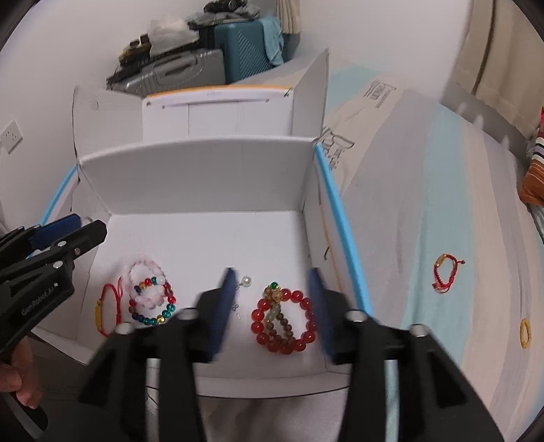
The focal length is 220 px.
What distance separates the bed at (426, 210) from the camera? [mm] 333
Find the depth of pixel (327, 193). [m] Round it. 0.19
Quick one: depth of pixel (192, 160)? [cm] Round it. 24
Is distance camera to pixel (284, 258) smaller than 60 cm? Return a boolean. True
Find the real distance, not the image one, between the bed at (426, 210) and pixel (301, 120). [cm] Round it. 28
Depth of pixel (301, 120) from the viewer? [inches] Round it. 13
